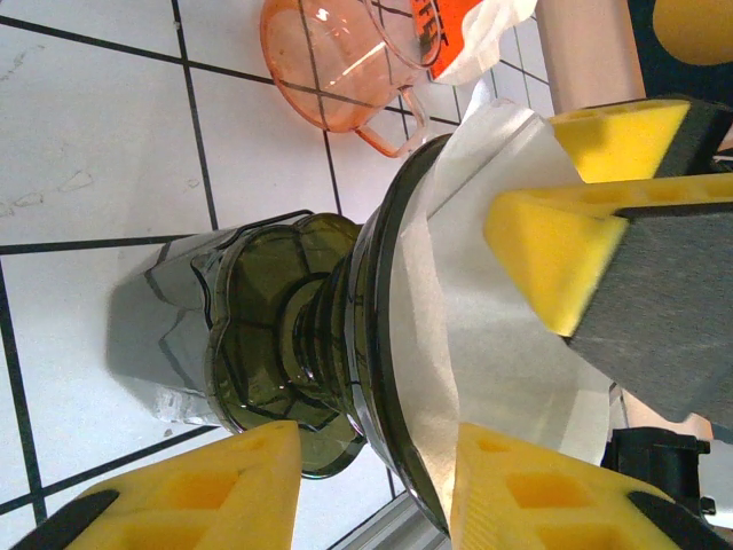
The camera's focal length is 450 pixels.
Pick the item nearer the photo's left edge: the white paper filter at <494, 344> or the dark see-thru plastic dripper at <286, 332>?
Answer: the dark see-thru plastic dripper
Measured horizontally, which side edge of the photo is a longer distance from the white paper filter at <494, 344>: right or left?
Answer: left
